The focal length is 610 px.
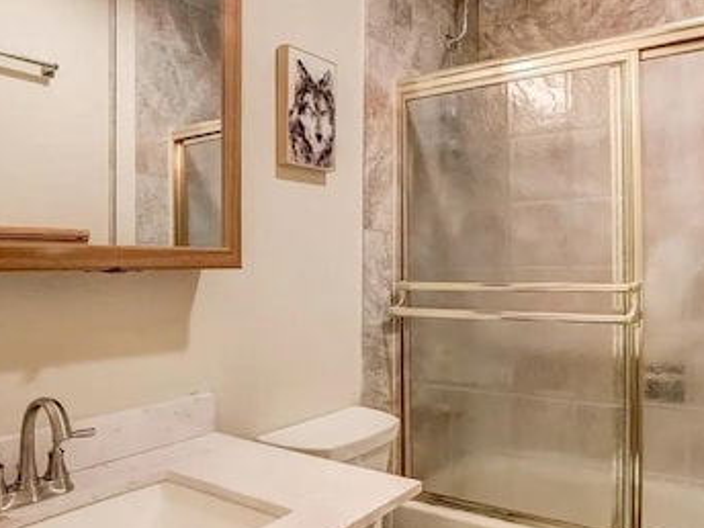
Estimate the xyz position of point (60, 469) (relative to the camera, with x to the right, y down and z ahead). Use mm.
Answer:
(-506, 357, 1064)

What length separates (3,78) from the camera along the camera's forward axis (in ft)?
3.42

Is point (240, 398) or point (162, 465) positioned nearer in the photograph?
point (162, 465)

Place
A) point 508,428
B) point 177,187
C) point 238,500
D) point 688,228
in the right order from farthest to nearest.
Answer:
point 508,428 > point 688,228 > point 177,187 > point 238,500

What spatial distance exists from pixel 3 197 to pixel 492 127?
149 centimetres

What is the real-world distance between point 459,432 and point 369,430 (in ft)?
1.72

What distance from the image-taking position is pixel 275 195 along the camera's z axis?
64.6 inches

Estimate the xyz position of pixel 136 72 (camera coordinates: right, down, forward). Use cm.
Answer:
(-44, -39, 124)

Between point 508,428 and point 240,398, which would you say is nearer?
point 240,398

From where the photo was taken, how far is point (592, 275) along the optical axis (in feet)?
6.01

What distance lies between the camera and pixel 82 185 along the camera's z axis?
1.15m

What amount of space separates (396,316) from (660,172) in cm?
94

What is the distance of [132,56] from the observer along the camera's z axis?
48.7 inches

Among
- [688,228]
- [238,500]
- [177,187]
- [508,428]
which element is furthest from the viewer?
[508,428]

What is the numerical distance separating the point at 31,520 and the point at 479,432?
1.46 m

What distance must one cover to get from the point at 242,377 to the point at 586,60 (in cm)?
136

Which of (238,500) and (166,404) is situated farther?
(166,404)

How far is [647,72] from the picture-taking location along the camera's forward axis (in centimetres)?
174

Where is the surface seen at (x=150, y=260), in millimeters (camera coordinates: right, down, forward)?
(-402, -7, 1216)

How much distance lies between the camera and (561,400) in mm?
1892

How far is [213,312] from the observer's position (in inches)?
57.7

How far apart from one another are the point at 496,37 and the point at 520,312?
4.50 feet

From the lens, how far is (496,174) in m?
2.02
